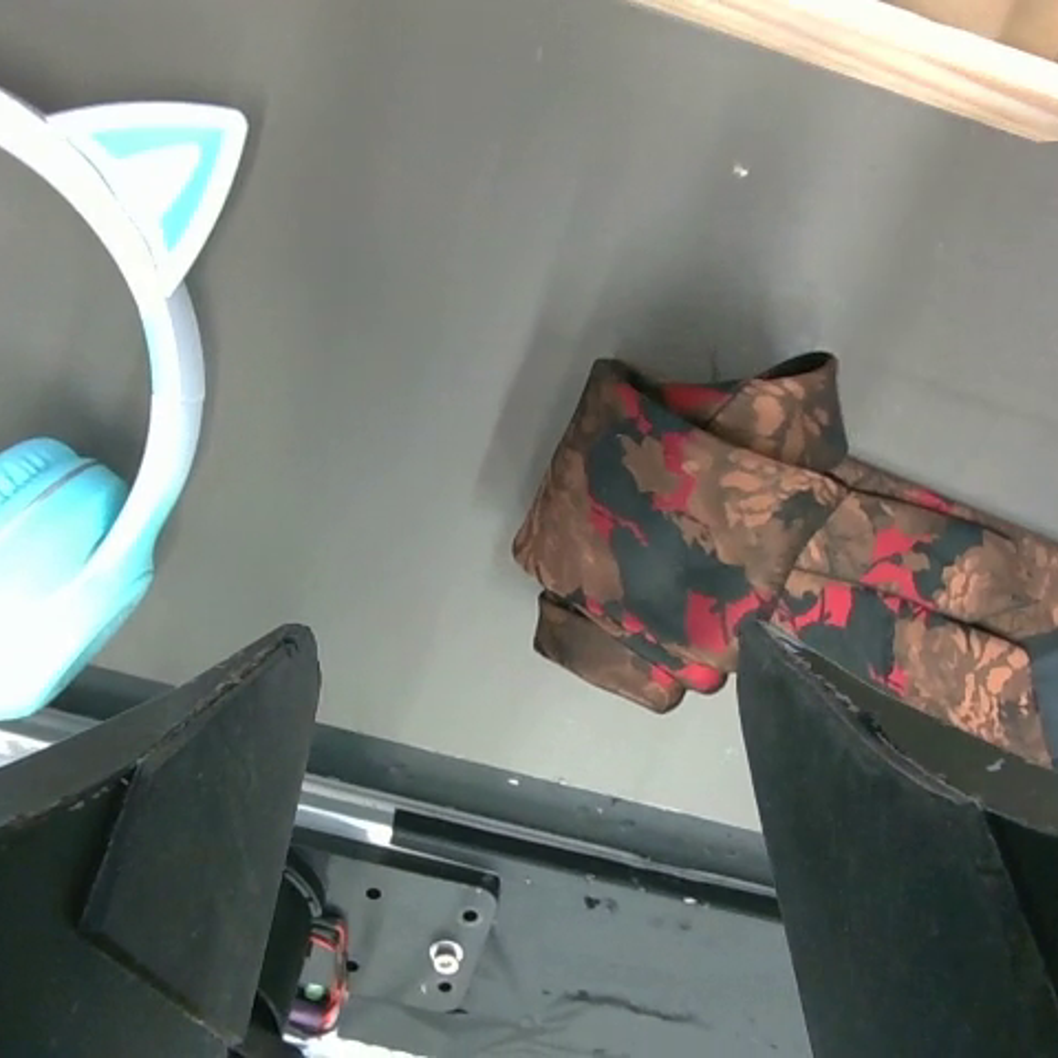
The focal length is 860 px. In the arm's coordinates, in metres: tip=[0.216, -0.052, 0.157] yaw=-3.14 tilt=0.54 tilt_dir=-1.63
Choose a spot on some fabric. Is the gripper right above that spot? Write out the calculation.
Fabric: pixel (695, 508)
Going straight down, the gripper lands at: (512, 446)
Gap right in the image ≈ 0.046 m
Gap up in the image ≈ -0.001 m
Image right, in the arm's axes = (cos(yaw), sin(yaw)) = (cos(-3.14), sin(-3.14)) = (-1.000, -0.002)
Image up, in the arm's axes = (-sin(yaw), cos(yaw)) = (0.002, -1.000)
Move = gap right * image right + gap up * image up = 0.046 * (-1.000, -0.002) + (-0.001) * (0.002, -1.000) = (-0.046, 0.001) m
New position = tip + move = (0.216, -0.052) + (-0.046, 0.001) = (0.170, -0.051) m
Distance to move = sqrt((-0.046)^2 + 0.001^2) = 0.046 m
Lined up (within 0.02 m)? 0.046 >= 0.02, so no
